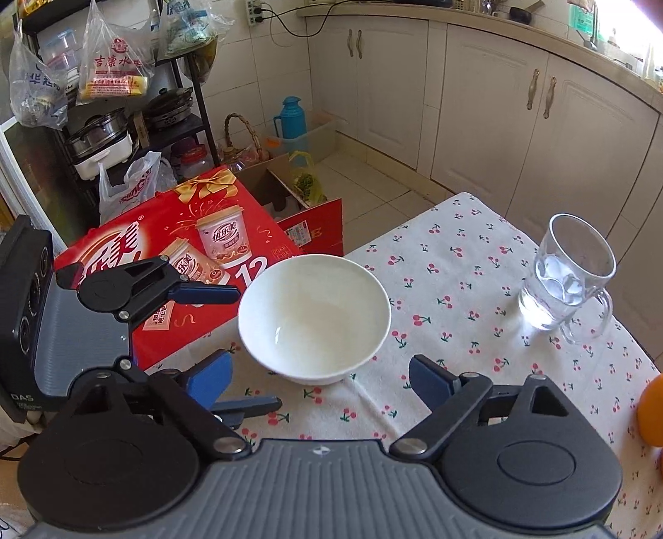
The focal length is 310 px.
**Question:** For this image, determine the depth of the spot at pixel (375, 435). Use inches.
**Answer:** 8.4 inches

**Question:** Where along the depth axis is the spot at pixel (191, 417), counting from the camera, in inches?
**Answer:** 2.6 inches

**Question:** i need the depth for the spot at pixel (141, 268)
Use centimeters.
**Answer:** 21.2 centimeters

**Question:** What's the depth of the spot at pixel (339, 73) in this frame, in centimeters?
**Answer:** 126.0 centimeters

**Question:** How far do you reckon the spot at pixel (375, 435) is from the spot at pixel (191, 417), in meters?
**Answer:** 0.182 meters

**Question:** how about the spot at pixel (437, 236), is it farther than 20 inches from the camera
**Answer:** No

